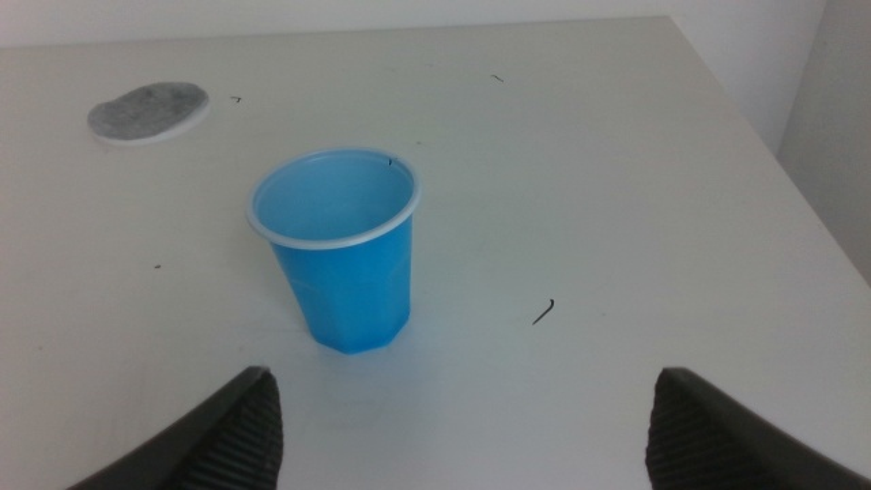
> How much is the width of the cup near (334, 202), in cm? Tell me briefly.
The width of the cup near (334, 202) is 6.1 cm.
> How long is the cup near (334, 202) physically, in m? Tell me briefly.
End to end, the cup near (334, 202) spans about 0.093 m.
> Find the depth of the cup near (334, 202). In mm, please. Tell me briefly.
From the viewpoint of this photo, the cup near (334, 202) is 295 mm away.
